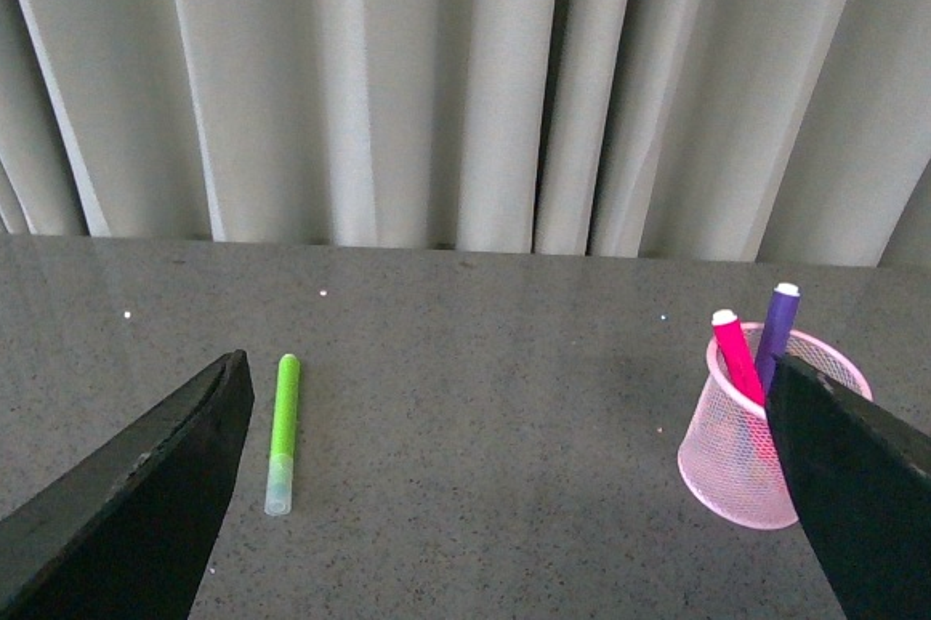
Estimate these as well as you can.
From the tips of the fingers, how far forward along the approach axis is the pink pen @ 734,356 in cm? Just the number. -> 20.6
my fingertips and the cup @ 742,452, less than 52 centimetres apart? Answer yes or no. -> Yes
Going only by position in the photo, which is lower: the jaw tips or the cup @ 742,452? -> The cup @ 742,452
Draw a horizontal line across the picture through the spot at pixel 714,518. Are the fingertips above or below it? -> Above
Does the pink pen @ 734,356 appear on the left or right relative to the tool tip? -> right
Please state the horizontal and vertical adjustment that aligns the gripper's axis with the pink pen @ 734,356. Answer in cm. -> 15.7 to the right, 16.8 down
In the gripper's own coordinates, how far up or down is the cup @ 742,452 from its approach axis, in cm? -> 22.3 down
